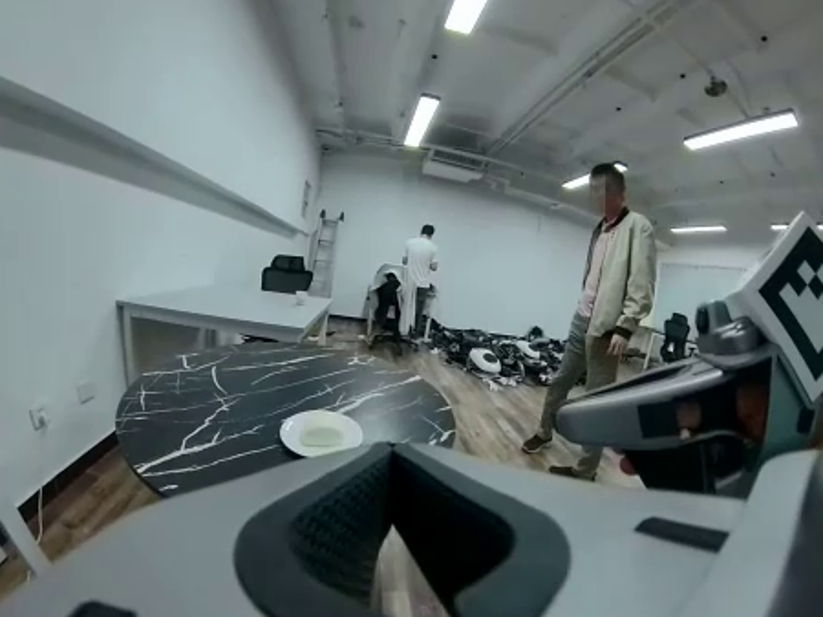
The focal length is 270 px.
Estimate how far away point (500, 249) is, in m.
4.910
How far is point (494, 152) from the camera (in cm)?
404.2
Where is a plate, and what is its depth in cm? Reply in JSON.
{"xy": [319, 432], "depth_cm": 48.8}
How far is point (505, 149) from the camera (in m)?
4.006
